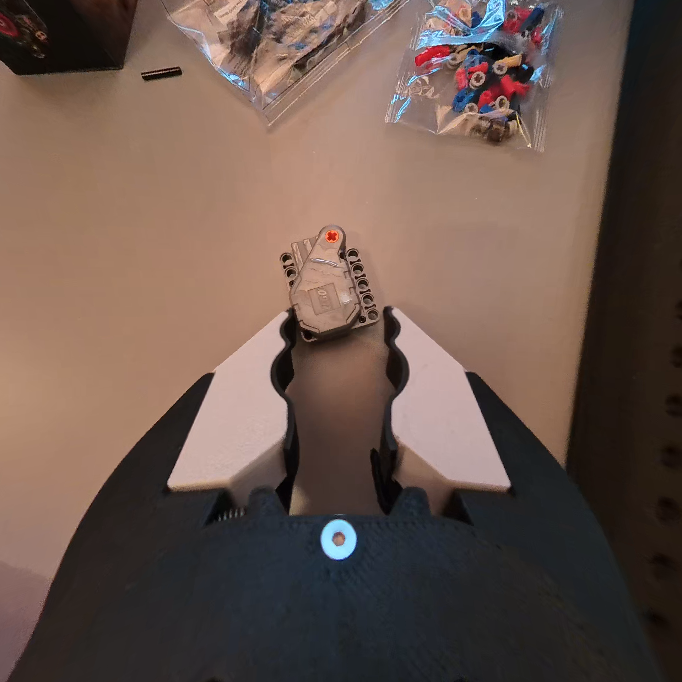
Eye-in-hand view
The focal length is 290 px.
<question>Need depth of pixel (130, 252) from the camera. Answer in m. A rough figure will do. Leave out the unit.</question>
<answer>0.16</answer>
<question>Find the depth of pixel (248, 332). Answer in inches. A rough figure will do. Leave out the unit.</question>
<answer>6</answer>
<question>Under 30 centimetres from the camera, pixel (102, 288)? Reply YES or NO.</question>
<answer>YES</answer>
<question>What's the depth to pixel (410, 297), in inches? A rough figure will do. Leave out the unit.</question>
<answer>6</answer>
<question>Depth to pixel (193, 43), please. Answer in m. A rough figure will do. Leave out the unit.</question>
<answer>0.18</answer>
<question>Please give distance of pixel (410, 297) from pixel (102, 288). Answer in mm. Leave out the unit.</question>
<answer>172</answer>
